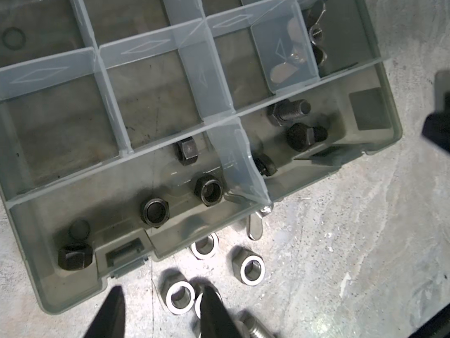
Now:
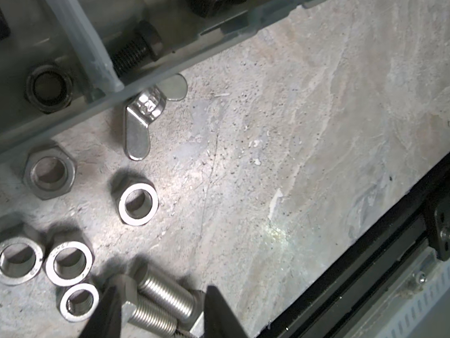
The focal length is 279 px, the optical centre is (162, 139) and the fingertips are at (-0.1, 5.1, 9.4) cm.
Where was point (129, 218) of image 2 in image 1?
[246, 279]
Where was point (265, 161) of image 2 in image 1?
[337, 249]
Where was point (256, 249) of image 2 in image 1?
[330, 321]
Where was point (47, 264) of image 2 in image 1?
[196, 304]
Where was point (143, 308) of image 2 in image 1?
out of view
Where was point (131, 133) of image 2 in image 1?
[253, 222]
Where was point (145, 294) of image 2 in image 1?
out of view
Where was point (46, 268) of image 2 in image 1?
[195, 306]
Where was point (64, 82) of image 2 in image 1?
[219, 189]
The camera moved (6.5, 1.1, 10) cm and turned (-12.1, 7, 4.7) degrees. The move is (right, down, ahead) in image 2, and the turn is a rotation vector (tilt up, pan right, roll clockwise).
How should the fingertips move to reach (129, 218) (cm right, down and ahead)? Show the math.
Same point in image 1: (246, 279)
Lens distortion: small
Corrected for the turn = (246, 279) rotated by (12.1, -7, -4.7) degrees = (213, 203)
Disparity in x = 213 - 129 = 84 px
Pixels from centre = 213 - 162 = 51 px
Depth = (focal length · move right - pixels from centre · move ahead) / disparity = (279 · 6.5 - 51 · 10) / 84 = (1813.5 - 510) / 84 = 1303.5 / 84 = 15.5 cm
Right of the camera ≈ -1.8 cm
Down from the camera ≈ 4.1 cm
Offset = (right, down, depth) - fingertips = (-1.8, 4.1, 15.5) - (-0.1, 5.1, 9.4) = (-1.7, -1.0, 6.1) cm
Between the fingers? no
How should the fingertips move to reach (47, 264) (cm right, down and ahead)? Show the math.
Same point in image 1: (196, 304)
Lens distortion: small
Corrected for the turn = (196, 304) rotated by (12.1, -7, -4.7) degrees = (170, 230)
Disparity in x = 170 - 47 = 123 px
Pixels from centre = 170 - 162 = 8 px
Depth = (focal length · move right - pixels from centre · move ahead) / disparity = (279 · 6.5 - 8 · 10) / 123 = (1813.5 - 80) / 123 = 1733.5 / 123 = 14.1 cm
Right of the camera ≈ -5.8 cm
Down from the camera ≈ 5.9 cm
Offset = (right, down, depth) - fingertips = (-5.8, 5.9, 14.1) - (-0.1, 5.1, 9.4) = (-5.7, 0.8, 4.7) cm
Between the fingers? no
